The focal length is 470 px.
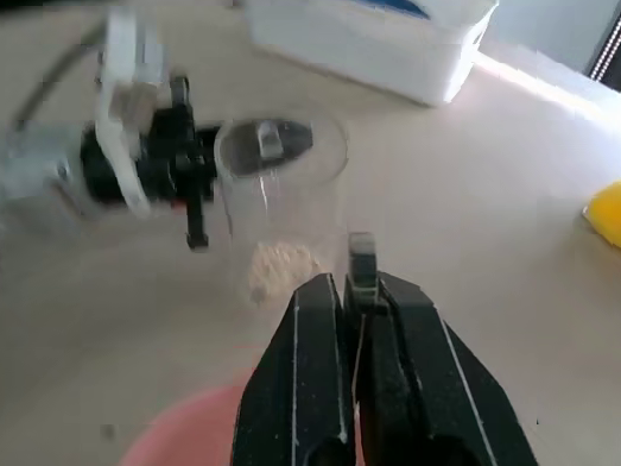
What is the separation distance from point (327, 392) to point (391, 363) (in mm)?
11

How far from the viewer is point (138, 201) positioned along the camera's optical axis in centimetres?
26.9

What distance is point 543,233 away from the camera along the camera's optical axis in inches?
15.35

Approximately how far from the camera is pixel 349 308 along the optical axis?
0.076 metres

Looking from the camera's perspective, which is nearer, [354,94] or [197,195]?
[197,195]

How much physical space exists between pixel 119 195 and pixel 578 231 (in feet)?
1.172

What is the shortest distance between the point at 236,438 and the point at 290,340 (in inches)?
0.65

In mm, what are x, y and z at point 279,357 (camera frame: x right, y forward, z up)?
(-4, 67, -18)

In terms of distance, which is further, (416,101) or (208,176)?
(416,101)

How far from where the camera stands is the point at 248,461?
0.182ft

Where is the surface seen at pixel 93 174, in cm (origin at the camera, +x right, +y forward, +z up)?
(-12.1, 26.1, 3.3)

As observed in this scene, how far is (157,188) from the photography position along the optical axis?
0.886 ft

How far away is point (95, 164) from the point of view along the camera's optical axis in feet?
0.852

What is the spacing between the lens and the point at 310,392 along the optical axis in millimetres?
61

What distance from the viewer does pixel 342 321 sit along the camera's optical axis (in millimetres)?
76

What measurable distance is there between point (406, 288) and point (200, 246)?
0.722ft

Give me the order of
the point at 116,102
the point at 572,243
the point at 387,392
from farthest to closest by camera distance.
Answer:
the point at 572,243 > the point at 116,102 > the point at 387,392

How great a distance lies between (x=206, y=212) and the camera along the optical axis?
1.093 ft

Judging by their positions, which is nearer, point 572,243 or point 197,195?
point 197,195

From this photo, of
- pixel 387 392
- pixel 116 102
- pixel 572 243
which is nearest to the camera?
pixel 387 392

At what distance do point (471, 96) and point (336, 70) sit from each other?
0.520 feet

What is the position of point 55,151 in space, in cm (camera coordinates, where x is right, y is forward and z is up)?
(-14.1, 25.9, 4.5)

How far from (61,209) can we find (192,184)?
7.8 centimetres
